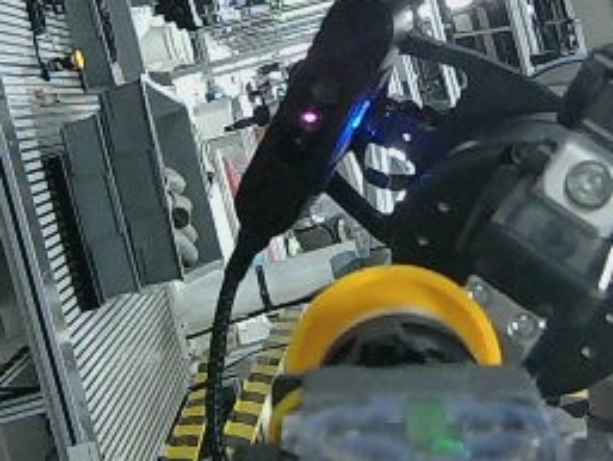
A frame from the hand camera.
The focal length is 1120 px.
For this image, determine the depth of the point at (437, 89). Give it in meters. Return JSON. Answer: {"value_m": 0.381}
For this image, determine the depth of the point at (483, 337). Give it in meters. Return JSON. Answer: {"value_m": 0.209}
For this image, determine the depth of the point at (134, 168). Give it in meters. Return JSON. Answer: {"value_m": 2.068}
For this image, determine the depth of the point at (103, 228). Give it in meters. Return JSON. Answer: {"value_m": 2.019}
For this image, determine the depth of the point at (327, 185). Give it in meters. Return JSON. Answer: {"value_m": 0.370}
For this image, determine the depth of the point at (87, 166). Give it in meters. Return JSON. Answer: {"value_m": 2.079}
